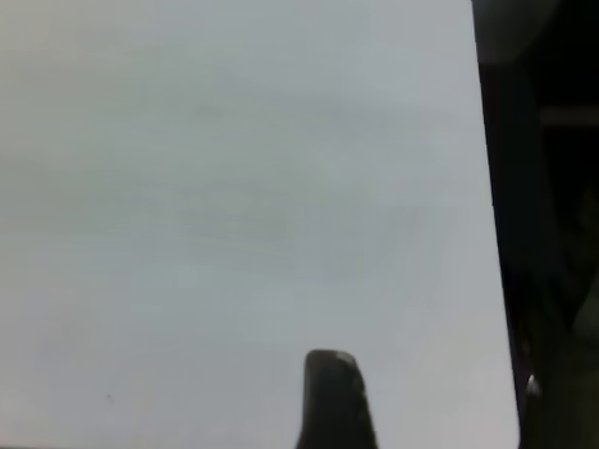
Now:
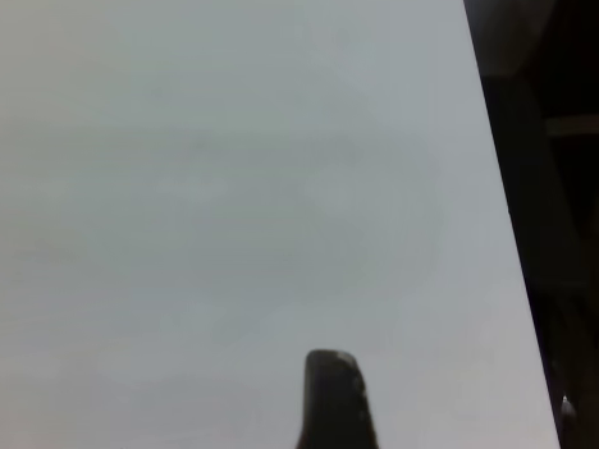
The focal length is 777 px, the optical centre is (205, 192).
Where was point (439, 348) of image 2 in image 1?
[414, 318]
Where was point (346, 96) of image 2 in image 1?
[347, 71]
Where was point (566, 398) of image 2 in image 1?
[533, 378]
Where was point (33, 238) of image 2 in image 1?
[37, 186]
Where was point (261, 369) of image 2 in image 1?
[245, 325]
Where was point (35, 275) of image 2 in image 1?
[36, 222]
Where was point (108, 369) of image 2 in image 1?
[100, 314]
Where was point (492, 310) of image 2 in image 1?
[467, 286]
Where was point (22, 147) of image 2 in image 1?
[31, 98]
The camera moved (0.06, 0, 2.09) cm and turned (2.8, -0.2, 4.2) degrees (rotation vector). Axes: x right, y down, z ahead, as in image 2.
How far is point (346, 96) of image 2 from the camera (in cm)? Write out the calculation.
In image 1: (347, 71)
Lens distortion: small
Without the rotation = (347, 71) rotated by (-2.8, 0.2, -4.2) degrees = (341, 99)
Parallax in x = 341 - 346 = -5 px, too small to triangulate
Estimated depth ≈ 55.1 cm
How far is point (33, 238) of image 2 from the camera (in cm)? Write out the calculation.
In image 1: (37, 186)
Lens distortion: small
Without the rotation = (37, 186) rotated by (-2.8, 0.2, -4.2) degrees = (41, 236)
Parallax in x = 41 - 33 = 8 px, too small to triangulate
Estimated depth ≈ 49.4 cm
